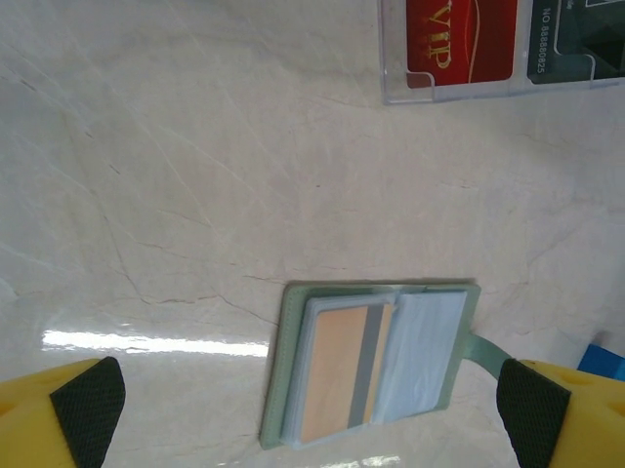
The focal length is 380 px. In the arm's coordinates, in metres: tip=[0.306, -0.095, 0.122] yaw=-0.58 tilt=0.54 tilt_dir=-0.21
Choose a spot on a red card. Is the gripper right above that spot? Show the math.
Red card: pixel (462, 39)
Spot straight below the gripper: (198, 258)
Offset right in the picture ≈ 0.118 m
Offset up in the picture ≈ 0.099 m
Picture right, in the arm's axes = (cos(yaw), sin(yaw)) = (cos(-0.58), sin(-0.58)) = (0.836, -0.548)
Picture up, in the arm's axes = (-sin(yaw), cos(yaw)) = (0.548, 0.836)
Move = offset right · picture right + offset up · picture up = 0.118 · (0.836, -0.548) + 0.099 · (0.548, 0.836) = (0.153, 0.018) m
Goal = tip + move = (0.306, -0.095) + (0.153, 0.018) = (0.459, -0.077) m
Distance to move = √(0.153² + 0.018²) = 0.154 m
Lined up (within 0.02 m)? 0.154 ≥ 0.02, so no
